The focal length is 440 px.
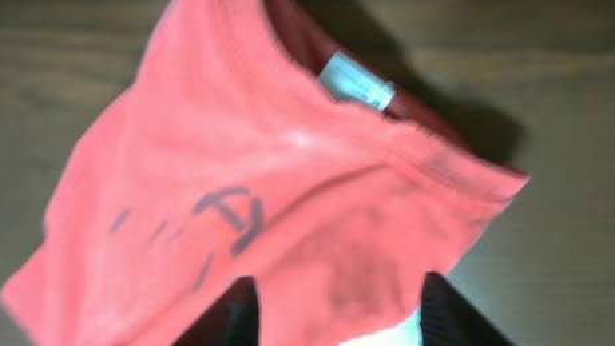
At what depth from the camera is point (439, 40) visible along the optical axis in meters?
0.211

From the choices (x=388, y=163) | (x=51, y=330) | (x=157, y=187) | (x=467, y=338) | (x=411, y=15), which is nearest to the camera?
(x=467, y=338)

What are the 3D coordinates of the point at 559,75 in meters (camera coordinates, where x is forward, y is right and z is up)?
(0.200, 0.123, 0.047)

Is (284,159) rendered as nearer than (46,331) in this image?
Yes

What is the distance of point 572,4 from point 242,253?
20.3 cm

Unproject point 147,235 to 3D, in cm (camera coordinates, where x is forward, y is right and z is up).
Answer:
(24.7, -8.7, -3.4)

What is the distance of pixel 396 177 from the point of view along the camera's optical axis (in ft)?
0.632

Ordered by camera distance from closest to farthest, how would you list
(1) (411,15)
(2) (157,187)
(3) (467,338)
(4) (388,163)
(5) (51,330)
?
(3) (467,338), (4) (388,163), (1) (411,15), (2) (157,187), (5) (51,330)

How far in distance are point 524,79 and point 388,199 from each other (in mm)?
92

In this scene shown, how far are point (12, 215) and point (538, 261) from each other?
31.2 cm

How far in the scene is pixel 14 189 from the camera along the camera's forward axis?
0.283 meters

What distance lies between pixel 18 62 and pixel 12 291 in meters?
0.144

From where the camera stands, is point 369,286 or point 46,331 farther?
point 46,331

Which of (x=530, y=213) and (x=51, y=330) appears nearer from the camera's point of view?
(x=530, y=213)

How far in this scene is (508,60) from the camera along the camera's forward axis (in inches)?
8.05

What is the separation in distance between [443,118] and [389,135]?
50 mm

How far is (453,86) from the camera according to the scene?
0.212 meters

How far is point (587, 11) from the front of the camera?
0.633ft

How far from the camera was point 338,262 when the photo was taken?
0.206 m

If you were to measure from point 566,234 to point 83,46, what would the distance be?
0.284m

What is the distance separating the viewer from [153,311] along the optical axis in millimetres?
255

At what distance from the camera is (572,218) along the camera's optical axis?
0.686 feet

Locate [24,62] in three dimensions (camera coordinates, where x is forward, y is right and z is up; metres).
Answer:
(0.267, -0.169, 0.067)
